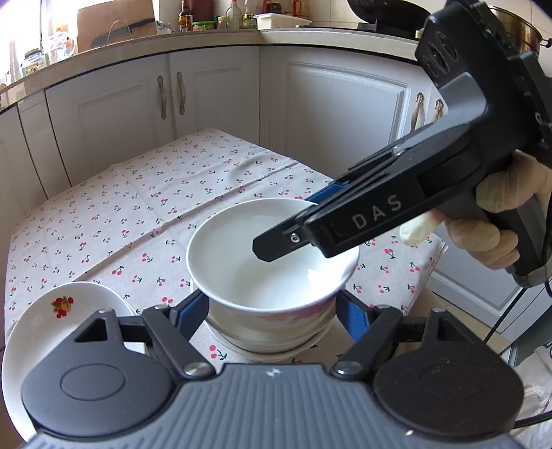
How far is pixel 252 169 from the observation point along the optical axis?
1.487 feet

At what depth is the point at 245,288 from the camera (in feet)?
0.579

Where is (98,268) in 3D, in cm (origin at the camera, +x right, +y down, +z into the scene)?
(-22.8, 4.8, 27.5)

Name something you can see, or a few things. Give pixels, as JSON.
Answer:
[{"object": "window", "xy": [20, 40]}]

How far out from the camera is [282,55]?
0.758 m

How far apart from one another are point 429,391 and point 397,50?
0.695 metres

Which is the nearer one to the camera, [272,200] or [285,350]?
[285,350]

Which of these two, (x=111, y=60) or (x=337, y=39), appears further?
(x=337, y=39)

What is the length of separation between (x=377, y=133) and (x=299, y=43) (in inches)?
14.82

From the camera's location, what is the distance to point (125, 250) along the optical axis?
0.297 m

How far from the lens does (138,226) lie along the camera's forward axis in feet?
1.110

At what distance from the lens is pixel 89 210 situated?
0.369m

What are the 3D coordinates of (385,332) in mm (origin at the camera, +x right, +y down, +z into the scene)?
(39, 35, 78)

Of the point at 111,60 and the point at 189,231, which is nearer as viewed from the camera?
the point at 189,231

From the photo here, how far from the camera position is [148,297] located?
0.820 ft

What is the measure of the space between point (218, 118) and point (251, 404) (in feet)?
3.104

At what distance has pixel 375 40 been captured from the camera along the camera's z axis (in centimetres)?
48.5

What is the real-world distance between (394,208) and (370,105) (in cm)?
72.1
